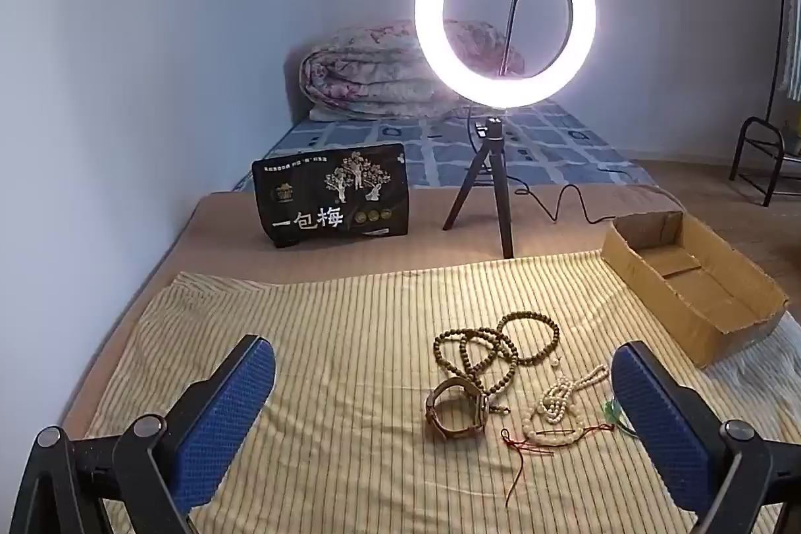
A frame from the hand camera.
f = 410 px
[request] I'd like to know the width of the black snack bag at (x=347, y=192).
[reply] roughly 12.4cm
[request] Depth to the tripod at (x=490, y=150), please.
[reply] Estimated at 57.6cm.
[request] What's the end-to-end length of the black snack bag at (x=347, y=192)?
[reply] That's around 23.3cm.
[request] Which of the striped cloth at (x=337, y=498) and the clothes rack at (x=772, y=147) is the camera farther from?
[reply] The clothes rack, it's more distant.
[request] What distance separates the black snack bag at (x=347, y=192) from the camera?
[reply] The camera is 59.8cm from the black snack bag at (x=347, y=192).
